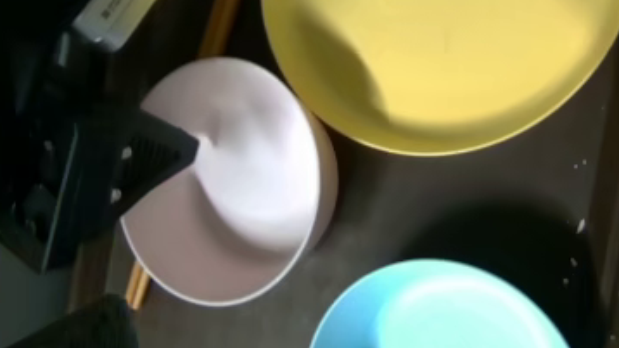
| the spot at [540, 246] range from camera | 25.2 cm |
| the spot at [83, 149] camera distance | 21.9 cm |
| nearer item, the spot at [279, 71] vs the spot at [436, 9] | the spot at [436, 9] |
